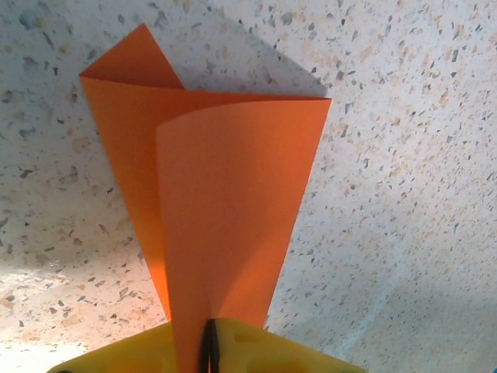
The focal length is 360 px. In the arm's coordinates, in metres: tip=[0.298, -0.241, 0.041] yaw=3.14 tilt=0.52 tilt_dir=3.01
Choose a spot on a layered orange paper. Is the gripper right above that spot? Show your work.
Layered orange paper: pixel (211, 167)
Where the gripper would land: (162, 268)
Offset right in the image ≈ 0.009 m
Offset up in the image ≈ 0.040 m
Image right, in the arm's axes = (cos(yaw), sin(yaw)) = (cos(3.14), sin(3.14)) = (-1.000, 0.002)
Image up, in the arm's axes = (-sin(yaw), cos(yaw)) = (-0.002, -1.000)
Move = offset right * image right + offset up * image up = 0.009 * (-1.000, 0.002) + 0.040 * (-0.002, -1.000) = (-0.009, -0.040) m
New position = tip + move = (0.298, -0.241) + (-0.009, -0.040) = (0.289, -0.281) m
Length of the move = sqrt((-0.009)^2 + (-0.040)^2) = 0.041 m
Lined up (within 0.02 m)? 0.041 >= 0.02, so no
